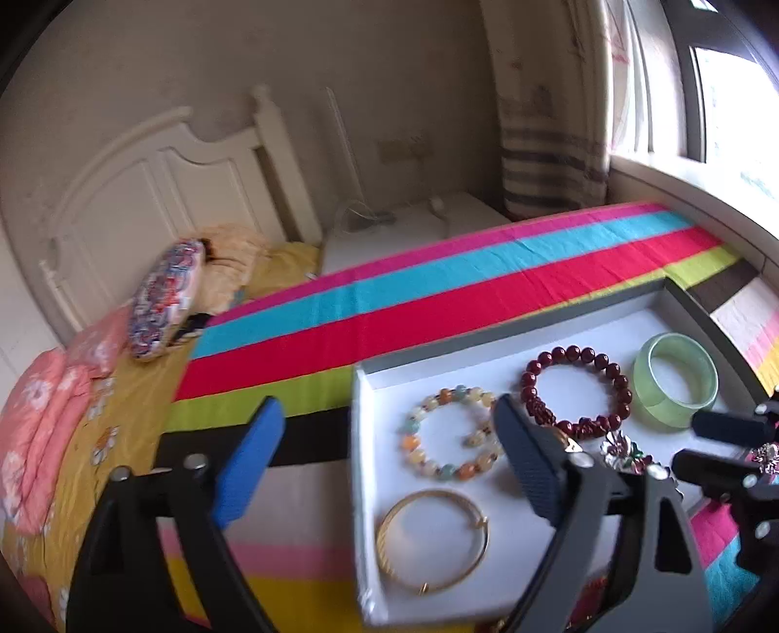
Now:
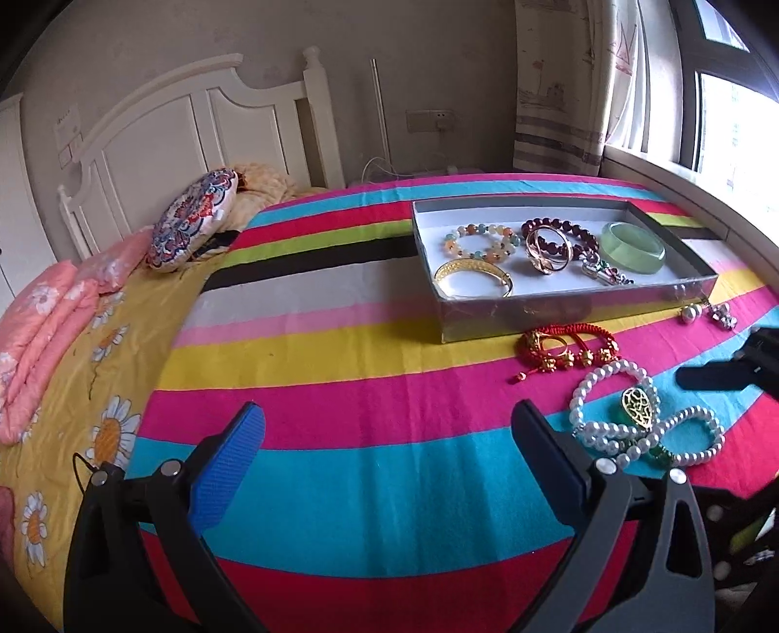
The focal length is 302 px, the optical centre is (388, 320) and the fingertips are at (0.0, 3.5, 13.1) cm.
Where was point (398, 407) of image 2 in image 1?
out of view
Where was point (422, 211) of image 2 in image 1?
[377, 369]
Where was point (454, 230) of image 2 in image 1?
[419, 406]
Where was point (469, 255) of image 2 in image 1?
[433, 478]
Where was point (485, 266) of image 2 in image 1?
[455, 495]
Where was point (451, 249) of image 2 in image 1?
[411, 452]
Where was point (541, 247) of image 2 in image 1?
[546, 424]
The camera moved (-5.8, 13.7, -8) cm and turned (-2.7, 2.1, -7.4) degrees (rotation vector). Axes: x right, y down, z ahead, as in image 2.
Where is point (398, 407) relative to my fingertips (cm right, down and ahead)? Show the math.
Same point in image 1: out of view, so can't triangulate
Depth ≈ 15.5 cm
Right of the camera = (x - centre x) × depth / focal length = (398 - 388) × 15.5 / 302 = 0.5 cm
Down from the camera = (y - centre y) × depth / focal length = (407 - 320) × 15.5 / 302 = 4.5 cm
Offset = (right, down, depth) - fingertips = (0.5, 4.5, 15.5) - (0.0, 3.5, 13.1) = (0.5, 1.0, 2.4) cm
Would closing now pinch that exact spot? no
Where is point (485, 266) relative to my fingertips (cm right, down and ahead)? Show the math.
Same point in image 1: (455, 495)
Lens distortion: too large to triangulate
Depth ≈ 22.9 cm
Right of the camera ≈ 7.7 cm
Down from the camera ≈ -4.3 cm
Offset = (right, down, depth) - fingertips = (7.7, -4.3, 22.9) - (0.0, 3.5, 13.1) = (7.7, -7.8, 9.8) cm
Would closing now pinch that exact spot? no
